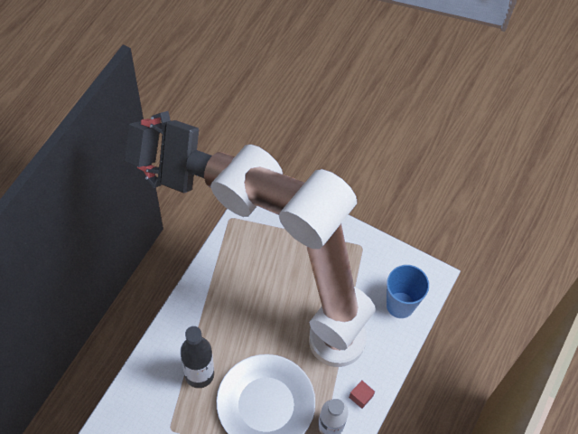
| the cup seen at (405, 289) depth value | 2.04 m |
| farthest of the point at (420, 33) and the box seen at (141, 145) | the point at (420, 33) |
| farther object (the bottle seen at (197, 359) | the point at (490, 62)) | the point at (490, 62) |
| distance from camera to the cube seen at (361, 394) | 1.91 m |
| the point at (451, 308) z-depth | 2.72 m |
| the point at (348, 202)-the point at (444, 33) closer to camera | the point at (348, 202) |
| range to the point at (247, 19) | 3.16 m |
